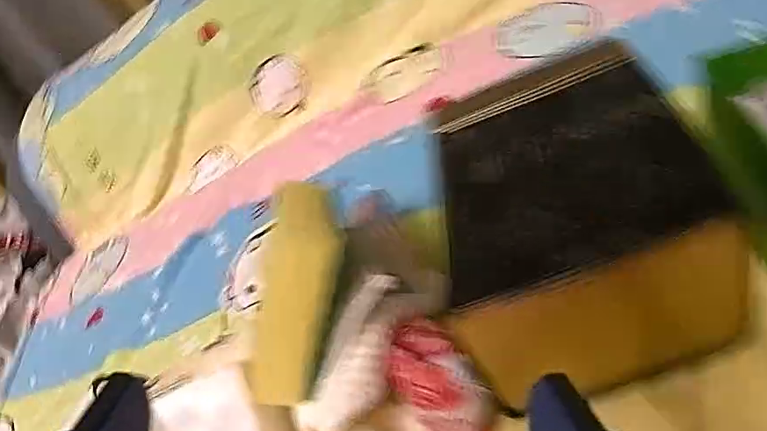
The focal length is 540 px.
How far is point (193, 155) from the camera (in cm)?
65.7
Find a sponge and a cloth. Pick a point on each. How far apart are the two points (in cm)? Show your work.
Sponge: pixel (299, 303), depth ~ 22.9 cm
Cloth: pixel (360, 355), depth ~ 23.7 cm
Offset in the image plane ~ 3.6 cm
Depth offset = 23.7 - 22.9 = 0.8 cm
Distance = sqrt(offset in the image plane**2 + depth offset**2) = sqrt(3.6**2 + 0.8**2) = 3.7 cm
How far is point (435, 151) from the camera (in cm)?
26.1
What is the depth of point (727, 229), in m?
0.149
